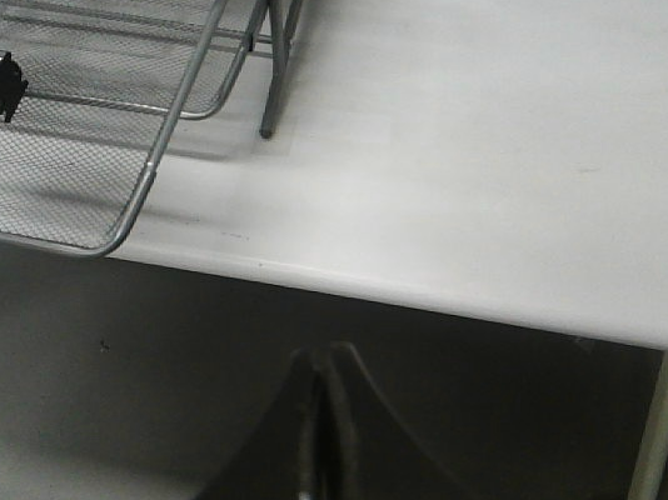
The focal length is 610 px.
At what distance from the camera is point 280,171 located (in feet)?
1.539

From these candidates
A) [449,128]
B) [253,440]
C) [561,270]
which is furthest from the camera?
[449,128]

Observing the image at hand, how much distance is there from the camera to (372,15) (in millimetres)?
553

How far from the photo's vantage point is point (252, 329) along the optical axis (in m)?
1.212

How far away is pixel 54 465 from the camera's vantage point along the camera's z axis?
110.3 cm

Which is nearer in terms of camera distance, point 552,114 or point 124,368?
point 552,114

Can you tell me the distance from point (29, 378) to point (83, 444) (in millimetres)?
176

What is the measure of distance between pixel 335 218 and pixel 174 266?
121 mm

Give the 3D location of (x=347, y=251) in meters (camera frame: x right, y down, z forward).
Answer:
(0.009, 0.001, 0.436)

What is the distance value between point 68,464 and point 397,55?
0.953 metres

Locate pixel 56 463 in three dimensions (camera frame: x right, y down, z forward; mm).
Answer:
(-493, 378, 1105)

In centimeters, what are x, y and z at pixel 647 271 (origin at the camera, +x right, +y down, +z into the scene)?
(21.3, 1.5, 42.9)

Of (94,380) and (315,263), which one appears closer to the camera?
(315,263)

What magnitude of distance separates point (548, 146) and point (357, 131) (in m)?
0.148

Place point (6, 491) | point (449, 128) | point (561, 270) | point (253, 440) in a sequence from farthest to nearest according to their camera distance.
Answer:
point (6, 491)
point (449, 128)
point (561, 270)
point (253, 440)

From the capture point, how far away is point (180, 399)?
1155 millimetres

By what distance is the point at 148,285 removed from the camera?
1257 mm

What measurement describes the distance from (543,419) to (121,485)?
0.748 m

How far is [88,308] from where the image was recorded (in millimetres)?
1240

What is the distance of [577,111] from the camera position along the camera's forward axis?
498mm

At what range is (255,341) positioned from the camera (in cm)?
120.1

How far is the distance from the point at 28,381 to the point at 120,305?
215 mm

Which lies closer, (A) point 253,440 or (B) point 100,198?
(A) point 253,440
